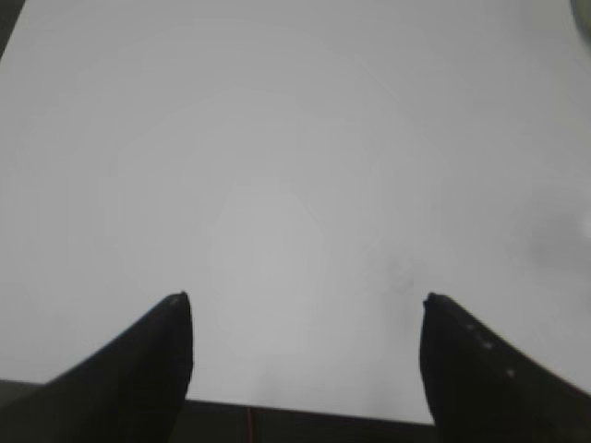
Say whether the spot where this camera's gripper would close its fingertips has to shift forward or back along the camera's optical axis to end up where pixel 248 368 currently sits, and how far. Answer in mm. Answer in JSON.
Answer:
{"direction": "forward", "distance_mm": 188}

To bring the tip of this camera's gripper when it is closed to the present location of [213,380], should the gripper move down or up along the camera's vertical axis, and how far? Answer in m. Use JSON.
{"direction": "down", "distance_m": 0.083}

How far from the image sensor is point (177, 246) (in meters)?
0.34

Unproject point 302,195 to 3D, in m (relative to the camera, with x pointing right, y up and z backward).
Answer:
(0.003, 0.011, -0.359)

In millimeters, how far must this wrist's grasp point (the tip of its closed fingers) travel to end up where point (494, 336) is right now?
46

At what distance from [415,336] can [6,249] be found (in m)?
0.30

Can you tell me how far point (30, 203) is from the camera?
352 millimetres

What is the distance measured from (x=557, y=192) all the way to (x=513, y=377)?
1.084ft

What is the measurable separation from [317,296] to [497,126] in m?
0.21

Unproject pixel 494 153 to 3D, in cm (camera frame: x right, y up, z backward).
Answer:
(16.1, 4.5, -37.5)

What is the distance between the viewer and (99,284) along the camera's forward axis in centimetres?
32.9

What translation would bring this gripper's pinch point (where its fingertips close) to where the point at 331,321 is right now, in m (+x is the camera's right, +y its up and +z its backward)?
(0.022, -0.048, -0.201)

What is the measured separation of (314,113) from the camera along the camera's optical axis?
0.39m

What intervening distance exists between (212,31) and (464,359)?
39.8cm

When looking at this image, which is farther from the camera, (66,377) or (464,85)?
(464,85)

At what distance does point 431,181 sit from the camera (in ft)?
1.20

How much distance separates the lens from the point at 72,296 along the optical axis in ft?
1.07

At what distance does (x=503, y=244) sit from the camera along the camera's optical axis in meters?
0.34

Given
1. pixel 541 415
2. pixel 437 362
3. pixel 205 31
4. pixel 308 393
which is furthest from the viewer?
pixel 205 31

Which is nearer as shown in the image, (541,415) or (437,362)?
(541,415)

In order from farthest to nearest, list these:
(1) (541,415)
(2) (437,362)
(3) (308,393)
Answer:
(3) (308,393) > (2) (437,362) > (1) (541,415)

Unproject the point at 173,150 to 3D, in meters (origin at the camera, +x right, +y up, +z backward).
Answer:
(-0.103, 0.048, -0.372)

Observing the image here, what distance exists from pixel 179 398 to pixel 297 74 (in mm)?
338

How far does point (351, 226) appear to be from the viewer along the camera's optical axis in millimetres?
349

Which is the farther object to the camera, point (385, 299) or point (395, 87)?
point (395, 87)

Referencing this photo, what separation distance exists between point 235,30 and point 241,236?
202 mm

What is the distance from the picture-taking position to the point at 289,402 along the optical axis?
300mm
